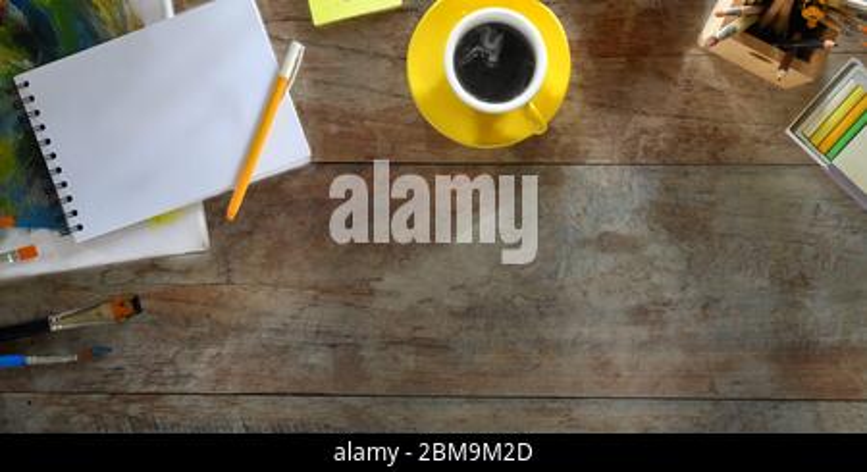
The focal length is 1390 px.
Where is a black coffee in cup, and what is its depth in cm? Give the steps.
Position in the image: (494, 62)
Edge pixels: (459, 41), (528, 85)
Apparent span = √((528 - 459)² + (85 - 41)²) = 82 px
Real span ≈ 6.5 cm
Distance = focal length · real span / apparent span = 1390 · 6.5 / 82 = 110.2 cm
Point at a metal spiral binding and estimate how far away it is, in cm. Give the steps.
Position in the image: (49, 158)
Edge pixels: (22, 81), (76, 232)
Apparent span = √((76 - 22)² + (232 - 81)²) = 160 px
Real span ≈ 13.1 cm
Distance = focal length · real span / apparent span = 1390 · 13.1 / 160 = 113.8 cm
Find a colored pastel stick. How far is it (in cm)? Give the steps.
Position in the image: (827, 110)
Edge pixels: (802, 133), (854, 81)
Apparent span = √((854 - 802)² + (133 - 81)²) = 74 px
Real span ≈ 6.0 cm
Distance = focal length · real span / apparent span = 1390 · 6.0 / 74 = 112.7 cm
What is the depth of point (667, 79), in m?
1.14
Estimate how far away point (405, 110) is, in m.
1.14
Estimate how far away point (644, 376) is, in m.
1.15
